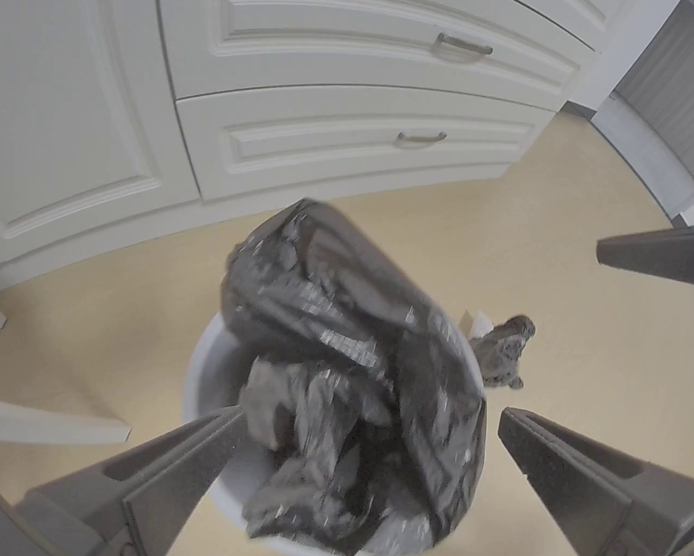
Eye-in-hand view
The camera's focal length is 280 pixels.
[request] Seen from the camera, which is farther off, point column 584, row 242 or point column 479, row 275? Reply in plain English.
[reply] Of the two, point column 584, row 242 and point column 479, row 275, the farther is point column 584, row 242.
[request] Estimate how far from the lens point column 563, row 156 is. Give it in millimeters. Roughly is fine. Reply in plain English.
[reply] The range from the camera to point column 563, row 156 is 985 mm.
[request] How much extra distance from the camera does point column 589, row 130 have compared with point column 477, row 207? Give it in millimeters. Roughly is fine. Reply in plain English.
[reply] Relative to point column 477, row 207, point column 589, row 130 is further back by 679 mm.
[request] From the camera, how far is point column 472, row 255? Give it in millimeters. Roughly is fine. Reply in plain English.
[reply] The depth of point column 472, row 255 is 588 mm.
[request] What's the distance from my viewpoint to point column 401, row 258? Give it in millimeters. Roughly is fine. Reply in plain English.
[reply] In camera coordinates, point column 401, row 258 has a depth of 548 mm.
